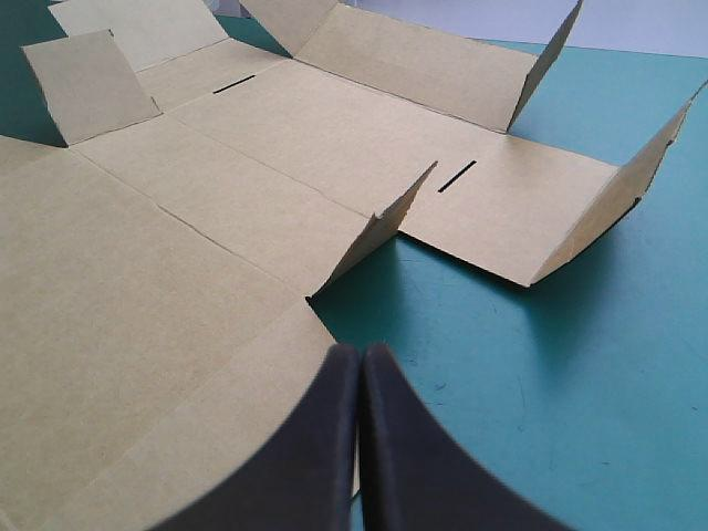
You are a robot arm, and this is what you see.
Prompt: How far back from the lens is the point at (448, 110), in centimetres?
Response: 56.0 cm

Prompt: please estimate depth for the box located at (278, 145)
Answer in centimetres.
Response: 49.9 cm

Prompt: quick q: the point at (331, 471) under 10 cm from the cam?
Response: Yes

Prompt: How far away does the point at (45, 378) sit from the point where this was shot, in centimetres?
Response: 30.2 cm

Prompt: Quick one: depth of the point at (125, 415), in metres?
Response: 0.287 m

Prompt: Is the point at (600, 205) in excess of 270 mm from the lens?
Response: Yes

